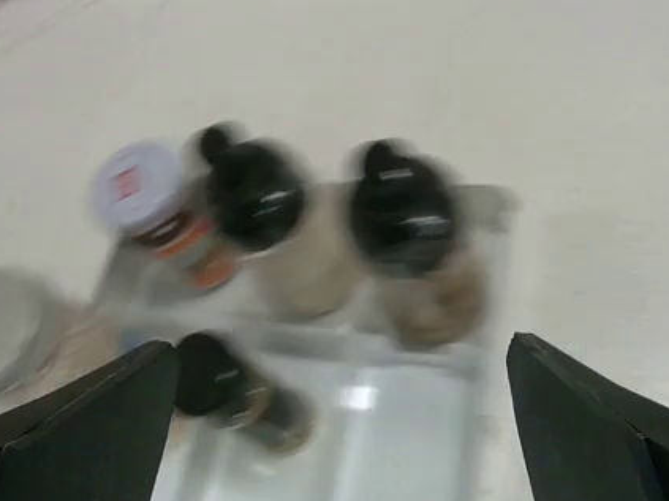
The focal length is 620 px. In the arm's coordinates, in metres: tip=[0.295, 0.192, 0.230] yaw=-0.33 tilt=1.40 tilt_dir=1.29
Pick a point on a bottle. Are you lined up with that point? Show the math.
Bottle: pixel (407, 225)
Where the gripper would land if lowered straight down: (473, 498)
Offset right in the picture ≈ -0.003 m
Offset up in the picture ≈ 0.098 m
Picture right, in the arm's axes = (cos(yaw), sin(yaw)) = (cos(-0.33), sin(-0.33)) = (0.946, -0.324)
Picture up, in the arm's axes = (-sin(yaw), cos(yaw)) = (0.324, 0.946)
Move = offset right * picture right + offset up * picture up = -0.003 * (0.946, -0.324) + 0.098 * (0.324, 0.946) = (0.029, 0.094) m
Goal = tip + move = (0.295, 0.192) + (0.029, 0.094) = (0.324, 0.286) m
Distance to move = sqrt(0.029^2 + 0.094^2) = 0.098 m
Lined up (within 0.02 m)? 0.098 >= 0.02, so no
